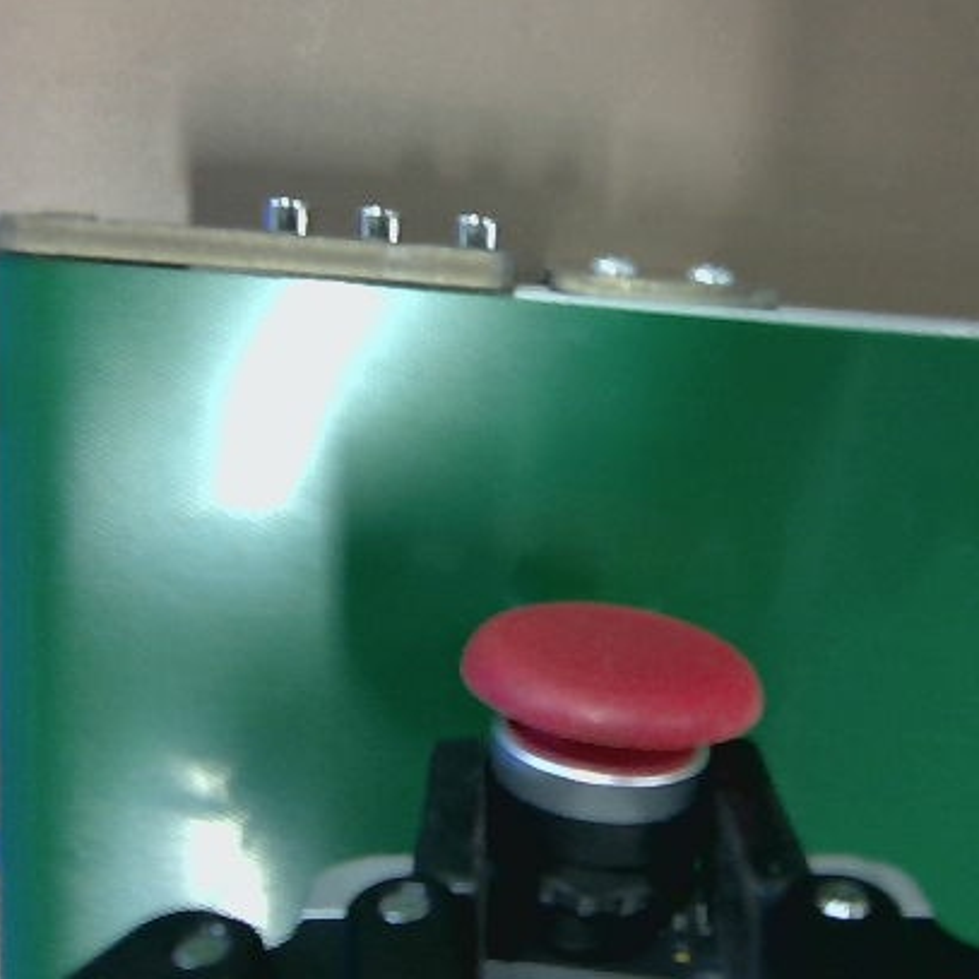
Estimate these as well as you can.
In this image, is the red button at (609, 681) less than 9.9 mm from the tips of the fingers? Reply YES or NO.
NO
